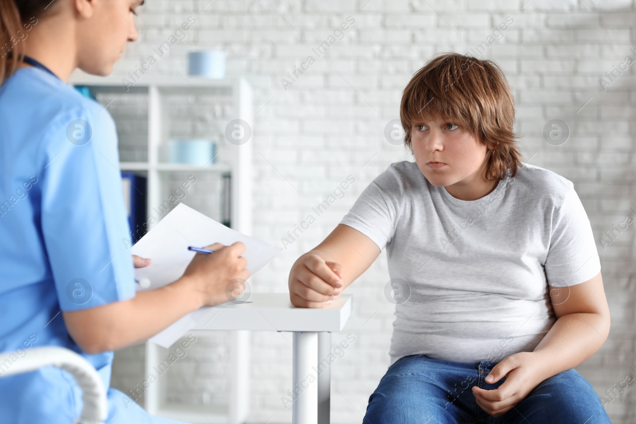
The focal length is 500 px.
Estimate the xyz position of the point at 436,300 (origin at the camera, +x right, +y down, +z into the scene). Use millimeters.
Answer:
(303, 226, 1287)

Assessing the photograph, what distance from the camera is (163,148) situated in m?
2.55

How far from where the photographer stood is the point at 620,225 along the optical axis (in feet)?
8.46

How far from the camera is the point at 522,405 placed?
42.3 inches

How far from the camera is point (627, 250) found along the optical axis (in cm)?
257

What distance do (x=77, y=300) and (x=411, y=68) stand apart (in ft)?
7.74

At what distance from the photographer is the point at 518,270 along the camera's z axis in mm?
1243

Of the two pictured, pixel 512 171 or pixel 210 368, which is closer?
pixel 512 171

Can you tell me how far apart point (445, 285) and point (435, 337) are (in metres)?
0.13

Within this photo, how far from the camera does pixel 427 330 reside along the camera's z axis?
1.25 meters

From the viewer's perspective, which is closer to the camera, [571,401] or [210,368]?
[571,401]

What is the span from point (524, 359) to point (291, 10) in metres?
2.22

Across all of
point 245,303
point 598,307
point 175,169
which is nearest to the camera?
point 245,303

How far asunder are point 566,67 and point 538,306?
1.82 meters

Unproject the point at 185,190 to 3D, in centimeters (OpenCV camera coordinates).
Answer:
(-73, -12, 274)

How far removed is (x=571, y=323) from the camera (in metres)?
1.19

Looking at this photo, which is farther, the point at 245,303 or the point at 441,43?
the point at 441,43

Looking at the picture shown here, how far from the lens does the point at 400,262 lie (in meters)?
1.35

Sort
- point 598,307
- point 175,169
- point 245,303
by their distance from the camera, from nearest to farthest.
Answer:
1. point 245,303
2. point 598,307
3. point 175,169

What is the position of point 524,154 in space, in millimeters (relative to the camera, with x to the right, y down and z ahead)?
(1078, -298, 2619)

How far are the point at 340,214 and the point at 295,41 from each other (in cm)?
96

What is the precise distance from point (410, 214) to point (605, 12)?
2031 millimetres

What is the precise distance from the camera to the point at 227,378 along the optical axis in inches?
108
